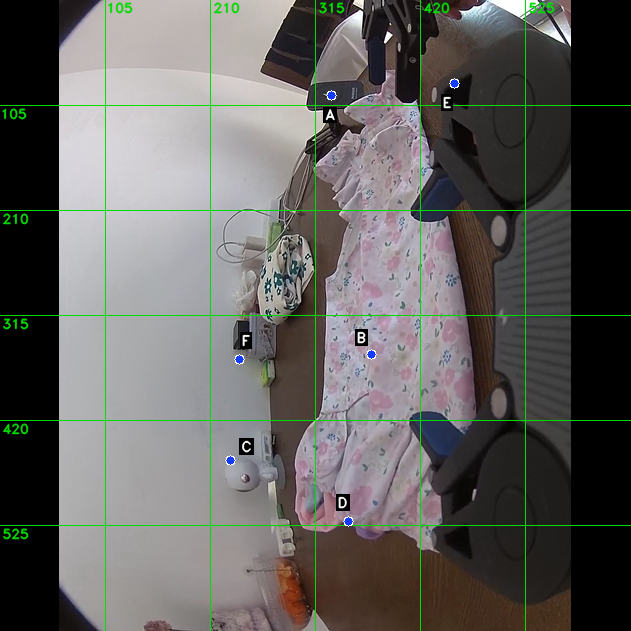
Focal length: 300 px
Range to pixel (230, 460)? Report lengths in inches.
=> Depth: 24.6 inches.
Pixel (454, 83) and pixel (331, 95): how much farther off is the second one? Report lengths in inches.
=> 12.0 inches.
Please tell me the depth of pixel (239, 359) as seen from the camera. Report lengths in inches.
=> That's 27.8 inches.
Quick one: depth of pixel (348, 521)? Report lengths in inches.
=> It's 8.4 inches away.
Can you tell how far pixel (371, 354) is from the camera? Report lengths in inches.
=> Roughly 11.4 inches from the viewpoint.
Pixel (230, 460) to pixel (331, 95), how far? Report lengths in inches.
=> Estimated: 31.3 inches.
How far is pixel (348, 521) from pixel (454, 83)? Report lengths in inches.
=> Best guess: 11.6 inches.
